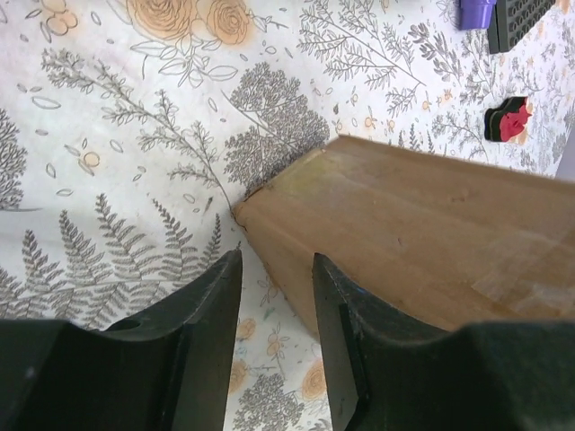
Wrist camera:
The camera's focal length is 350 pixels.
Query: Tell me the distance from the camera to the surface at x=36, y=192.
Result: 170 mm
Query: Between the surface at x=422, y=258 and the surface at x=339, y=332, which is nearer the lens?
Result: the surface at x=339, y=332
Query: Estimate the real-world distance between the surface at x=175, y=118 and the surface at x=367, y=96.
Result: 170 mm
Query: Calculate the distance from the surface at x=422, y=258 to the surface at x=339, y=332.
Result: 80 mm
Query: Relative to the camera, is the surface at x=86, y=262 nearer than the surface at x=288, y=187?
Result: yes
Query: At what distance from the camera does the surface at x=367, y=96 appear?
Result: 297 mm
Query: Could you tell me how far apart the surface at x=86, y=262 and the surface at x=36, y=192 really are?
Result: 44 mm
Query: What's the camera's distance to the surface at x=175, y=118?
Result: 204 mm
